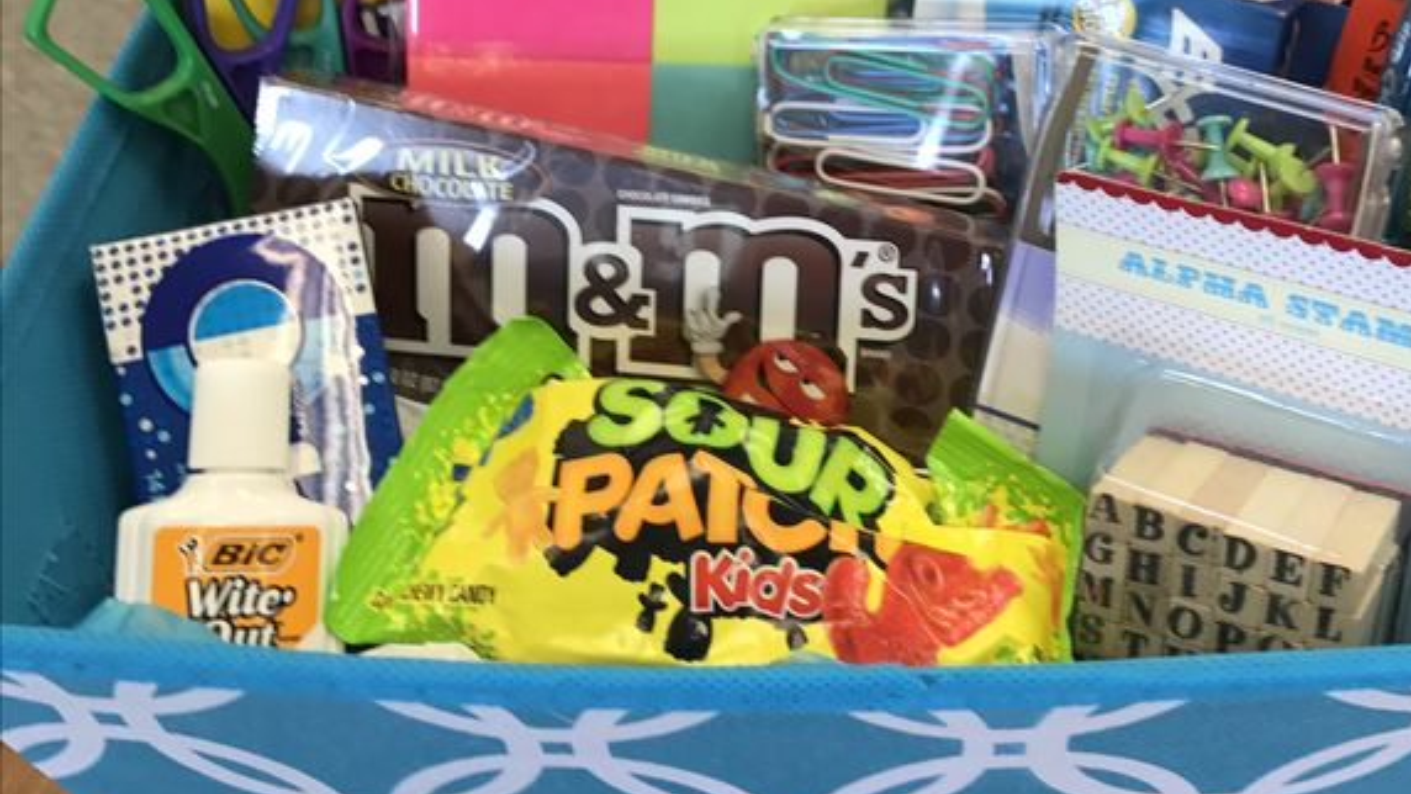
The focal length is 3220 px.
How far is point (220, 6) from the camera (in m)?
0.84
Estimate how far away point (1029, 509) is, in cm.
74.9
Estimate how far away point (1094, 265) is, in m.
0.74
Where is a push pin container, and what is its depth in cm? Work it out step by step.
Position in the image: (1227, 136)
Edges: (1057, 94), (1392, 178)
Size in the image = √((1392 − 1057)² + (178 − 94)²) = 345 px
Real size ≈ 8.6 cm
Depth = focal length × real size ÷ size in the image = 3220 × 8.6 ÷ 345 = 80.3 cm
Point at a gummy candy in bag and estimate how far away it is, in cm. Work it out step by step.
Position in the image: (699, 533)
Edges: (366, 511), (1069, 556)
Size in the image = √((1069 − 366)² + (556 − 511)²) = 704 px
Real size ≈ 15.9 cm
Depth = focal length × real size ÷ size in the image = 3220 × 15.9 ÷ 704 = 72.7 cm
